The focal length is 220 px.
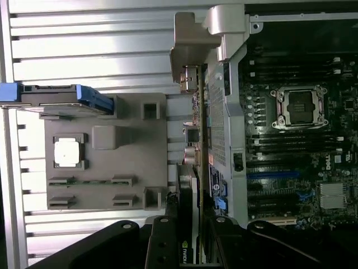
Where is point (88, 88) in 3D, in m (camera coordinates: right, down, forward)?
(-0.102, -0.056, 0.250)

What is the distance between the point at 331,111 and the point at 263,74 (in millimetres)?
140

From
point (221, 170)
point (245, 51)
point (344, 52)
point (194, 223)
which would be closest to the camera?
point (194, 223)

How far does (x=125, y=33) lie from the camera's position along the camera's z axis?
39.9cm

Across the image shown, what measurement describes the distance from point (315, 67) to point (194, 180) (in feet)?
1.215

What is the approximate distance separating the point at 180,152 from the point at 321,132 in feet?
0.832

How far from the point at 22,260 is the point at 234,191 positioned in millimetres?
427

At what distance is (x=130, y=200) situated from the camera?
379 mm

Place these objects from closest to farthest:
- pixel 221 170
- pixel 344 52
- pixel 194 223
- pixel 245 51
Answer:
pixel 194 223 → pixel 245 51 → pixel 221 170 → pixel 344 52

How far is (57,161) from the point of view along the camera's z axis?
0.381 metres

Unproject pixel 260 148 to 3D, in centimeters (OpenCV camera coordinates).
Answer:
(14.4, 1.9, 38.5)

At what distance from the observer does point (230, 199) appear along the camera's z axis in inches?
9.85

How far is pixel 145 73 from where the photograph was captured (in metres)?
0.402

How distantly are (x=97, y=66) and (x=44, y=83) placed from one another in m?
0.102

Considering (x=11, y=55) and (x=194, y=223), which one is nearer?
(x=194, y=223)

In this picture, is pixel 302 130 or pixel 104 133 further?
pixel 302 130

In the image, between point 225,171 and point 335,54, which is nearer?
point 225,171

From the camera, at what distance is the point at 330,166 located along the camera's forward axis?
393mm

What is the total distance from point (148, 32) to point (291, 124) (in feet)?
0.999

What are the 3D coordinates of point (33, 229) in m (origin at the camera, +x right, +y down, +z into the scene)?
(-0.271, 0.173, 0.408)

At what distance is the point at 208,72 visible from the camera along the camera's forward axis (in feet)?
1.156

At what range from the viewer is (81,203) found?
0.398 meters

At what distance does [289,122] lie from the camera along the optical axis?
38.3 centimetres
